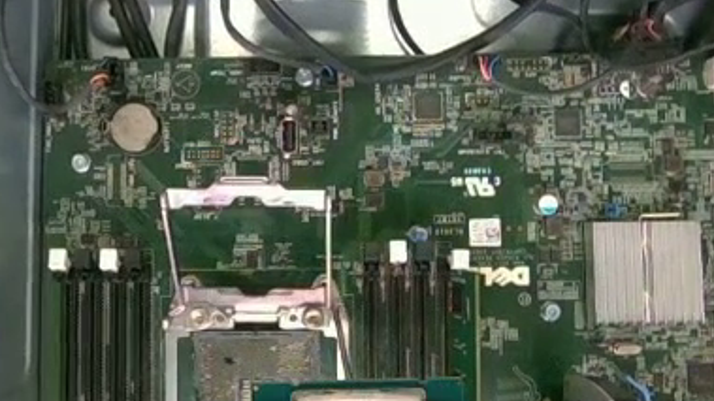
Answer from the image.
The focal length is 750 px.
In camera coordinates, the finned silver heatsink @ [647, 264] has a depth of 0.300 m.
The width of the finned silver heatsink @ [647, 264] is 0.046 m.
